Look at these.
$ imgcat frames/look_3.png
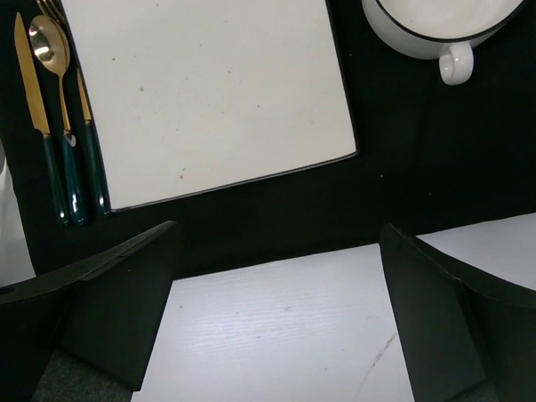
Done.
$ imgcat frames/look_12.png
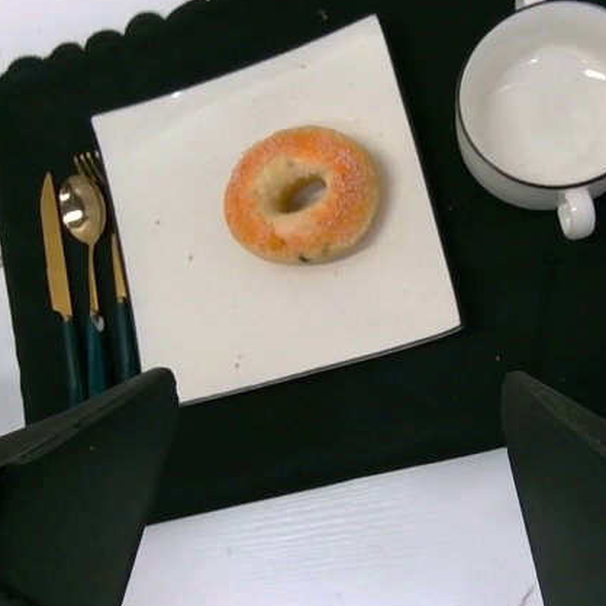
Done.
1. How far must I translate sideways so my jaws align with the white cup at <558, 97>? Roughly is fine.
Right 12 cm.
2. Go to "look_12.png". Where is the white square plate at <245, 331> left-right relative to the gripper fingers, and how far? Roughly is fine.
Left 7 cm.
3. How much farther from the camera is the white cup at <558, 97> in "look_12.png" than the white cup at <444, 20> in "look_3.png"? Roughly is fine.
9 cm.
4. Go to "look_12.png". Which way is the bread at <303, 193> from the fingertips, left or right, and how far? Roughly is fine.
Left 3 cm.
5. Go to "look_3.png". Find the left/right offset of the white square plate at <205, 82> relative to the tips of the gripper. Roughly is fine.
Left 7 cm.
